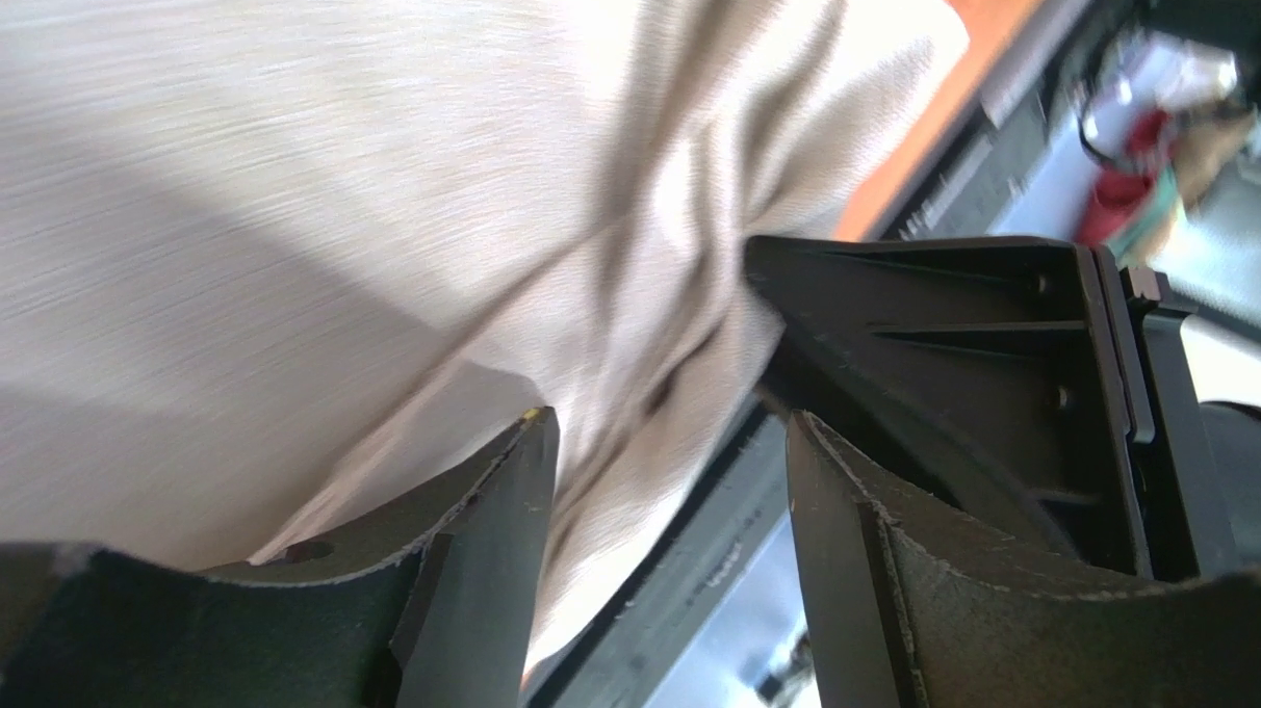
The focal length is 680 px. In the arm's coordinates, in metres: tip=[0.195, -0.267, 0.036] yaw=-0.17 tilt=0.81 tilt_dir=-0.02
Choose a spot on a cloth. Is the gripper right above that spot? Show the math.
Cloth: pixel (395, 181)
Where the gripper would land: (585, 359)
Offset right in the picture ≈ -0.031 m
Offset up in the picture ≈ 0.062 m
Picture right, in the arm's axes = (cos(yaw), sin(yaw)) = (cos(-0.17), sin(-0.17)) = (0.986, -0.169)
Picture up, in the arm's axes = (-sin(yaw), cos(yaw)) = (0.169, 0.986)
Move = offset right × picture right + offset up × picture up = -0.031 × (0.986, -0.169) + 0.062 × (0.169, 0.986) = (-0.020, 0.066) m
Goal = tip + move = (0.195, -0.267) + (-0.020, 0.066) = (0.175, -0.201) m
Length of the move = √((-0.020)² + 0.066²) = 0.069 m
Lined up (within 0.02 m)? 0.069 ≥ 0.02, so no
